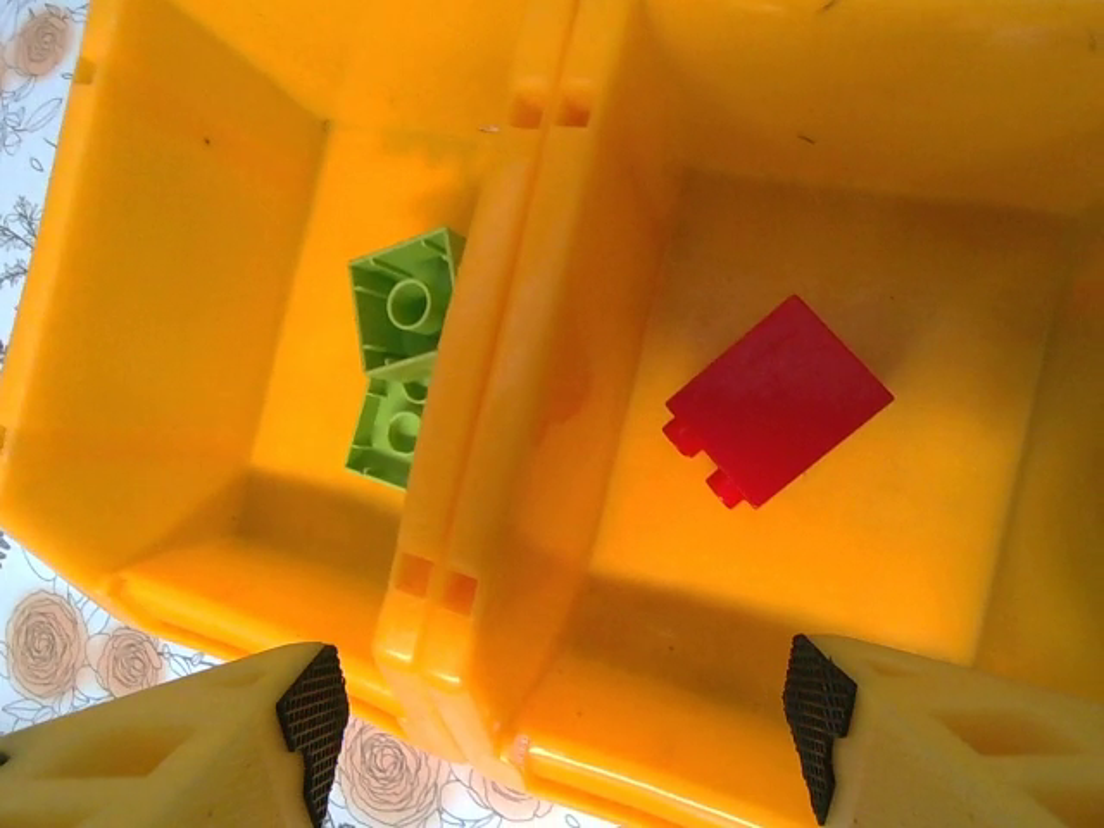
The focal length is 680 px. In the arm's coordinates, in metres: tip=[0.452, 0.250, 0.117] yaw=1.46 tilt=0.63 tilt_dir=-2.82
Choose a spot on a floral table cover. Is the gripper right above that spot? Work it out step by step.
Floral table cover: pixel (71, 656)
Spot straight below the gripper: (665, 584)
Offset right in the image ≈ -0.220 m
Offset up in the image ≈ -0.031 m
Image right, in the arm's axes = (cos(yaw), sin(yaw)) = (cos(1.46), sin(1.46)) = (0.111, 0.994)
Image up, in the arm's axes = (-sin(yaw), cos(yaw)) = (-0.994, 0.111)
Move = offset right × image right + offset up × image up = -0.220 × (0.111, 0.994) + (-0.031) × (-0.994, 0.111) = (0.006, -0.222) m
Goal = tip + move = (0.452, 0.250) + (0.006, -0.222) = (0.458, 0.028) m
Length of the move = √(0.006² + (-0.222)²) = 0.222 m
Lined up (within 0.02 m)? 0.222 ≥ 0.02, so no
